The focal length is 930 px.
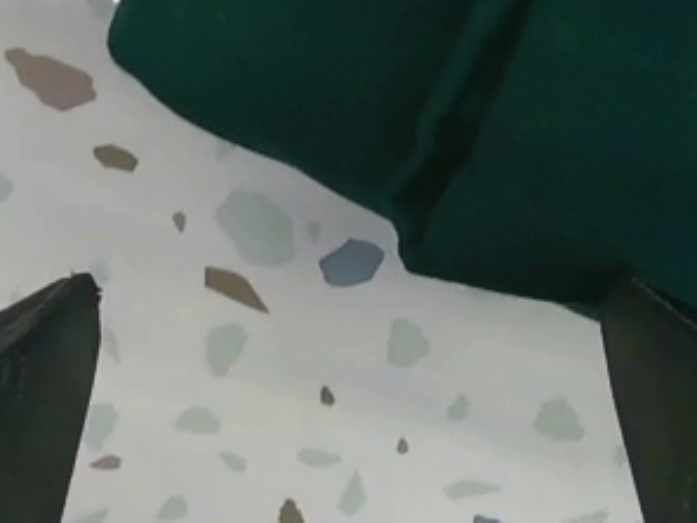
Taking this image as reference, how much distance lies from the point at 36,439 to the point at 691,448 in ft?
0.27

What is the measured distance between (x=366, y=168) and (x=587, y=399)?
99 millimetres

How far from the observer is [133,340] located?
0.778 ft

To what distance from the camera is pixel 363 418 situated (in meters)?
0.24

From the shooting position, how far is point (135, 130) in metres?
0.21

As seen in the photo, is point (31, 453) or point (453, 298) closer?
point (31, 453)

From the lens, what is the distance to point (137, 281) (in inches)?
8.98

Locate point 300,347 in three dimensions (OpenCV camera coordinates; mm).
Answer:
(-12, 21, 235)

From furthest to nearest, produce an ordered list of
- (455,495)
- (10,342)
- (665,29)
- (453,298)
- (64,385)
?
(455,495) > (453,298) > (665,29) > (64,385) > (10,342)

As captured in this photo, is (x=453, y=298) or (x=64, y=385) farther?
(x=453, y=298)

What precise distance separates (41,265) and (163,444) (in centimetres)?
6.0

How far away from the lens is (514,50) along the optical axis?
16.0 cm

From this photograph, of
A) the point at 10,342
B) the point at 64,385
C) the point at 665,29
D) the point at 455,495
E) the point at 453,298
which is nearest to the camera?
the point at 10,342

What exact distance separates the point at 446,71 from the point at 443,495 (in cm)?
13.5

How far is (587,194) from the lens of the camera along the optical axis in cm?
16.8

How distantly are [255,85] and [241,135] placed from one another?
1.1 centimetres

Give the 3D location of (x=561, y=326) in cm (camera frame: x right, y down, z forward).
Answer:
(5.2, 1.5, 22.7)

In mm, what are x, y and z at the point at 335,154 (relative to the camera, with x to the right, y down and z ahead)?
(-2, -21, 176)

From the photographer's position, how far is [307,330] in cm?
23.2

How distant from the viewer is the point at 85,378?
14.6 cm

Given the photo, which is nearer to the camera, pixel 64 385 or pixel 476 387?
pixel 64 385

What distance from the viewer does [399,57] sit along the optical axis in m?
0.17

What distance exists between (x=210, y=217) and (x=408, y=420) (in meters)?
0.07
